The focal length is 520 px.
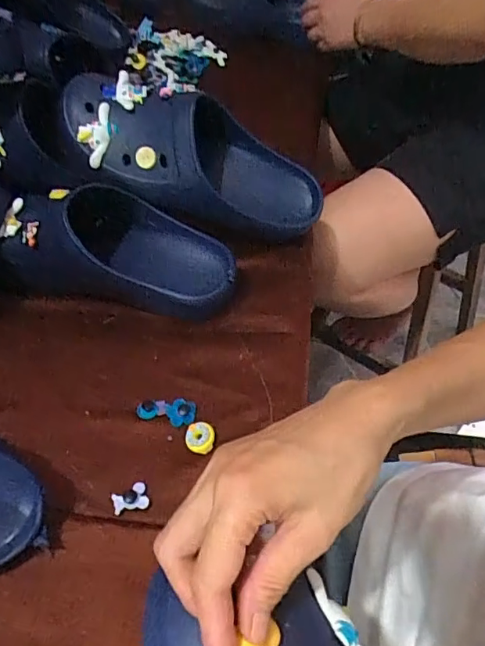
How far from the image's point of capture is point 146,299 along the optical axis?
0.523 meters

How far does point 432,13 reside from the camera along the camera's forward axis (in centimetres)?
70.3

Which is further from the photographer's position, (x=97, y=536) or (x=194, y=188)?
(x=194, y=188)

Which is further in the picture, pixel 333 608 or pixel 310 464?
pixel 333 608

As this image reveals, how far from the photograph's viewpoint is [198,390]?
45.5 centimetres

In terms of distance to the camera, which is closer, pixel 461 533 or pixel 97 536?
pixel 97 536

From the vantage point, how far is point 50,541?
1.233ft

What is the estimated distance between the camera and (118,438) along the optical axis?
1.422 ft

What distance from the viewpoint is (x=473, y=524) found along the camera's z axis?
1.486 ft

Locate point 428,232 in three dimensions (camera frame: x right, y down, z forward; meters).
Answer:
(0.256, -0.124, 0.712)

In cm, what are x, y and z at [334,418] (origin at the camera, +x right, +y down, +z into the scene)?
(4.6, 4.7, 25.7)

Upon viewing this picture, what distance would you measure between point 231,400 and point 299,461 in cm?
21.8

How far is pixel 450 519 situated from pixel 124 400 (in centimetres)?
30.9

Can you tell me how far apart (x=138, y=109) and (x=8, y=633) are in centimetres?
46.5

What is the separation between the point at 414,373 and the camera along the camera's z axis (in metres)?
0.304

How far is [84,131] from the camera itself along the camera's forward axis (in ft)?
1.716

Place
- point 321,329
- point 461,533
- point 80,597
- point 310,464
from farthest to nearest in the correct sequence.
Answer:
point 321,329 → point 461,533 → point 80,597 → point 310,464

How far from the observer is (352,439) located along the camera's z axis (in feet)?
0.809

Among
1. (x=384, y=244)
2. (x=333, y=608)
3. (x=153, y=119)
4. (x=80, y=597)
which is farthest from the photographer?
(x=384, y=244)

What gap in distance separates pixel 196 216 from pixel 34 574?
1.171ft

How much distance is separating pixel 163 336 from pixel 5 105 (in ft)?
0.971

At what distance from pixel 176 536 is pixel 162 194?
37.5 cm

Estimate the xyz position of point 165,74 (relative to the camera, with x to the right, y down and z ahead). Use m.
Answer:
(-0.129, -0.416, 0.868)
